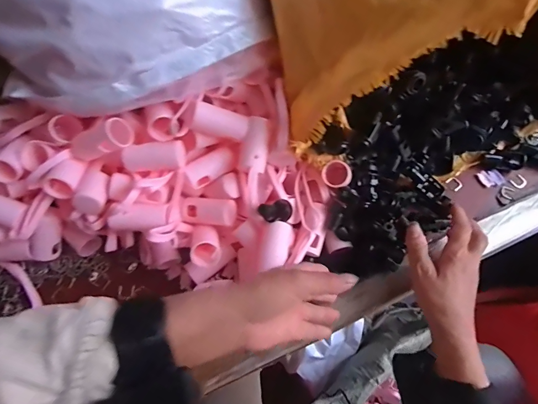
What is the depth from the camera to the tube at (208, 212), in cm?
39.5
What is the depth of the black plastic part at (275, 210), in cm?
35.8
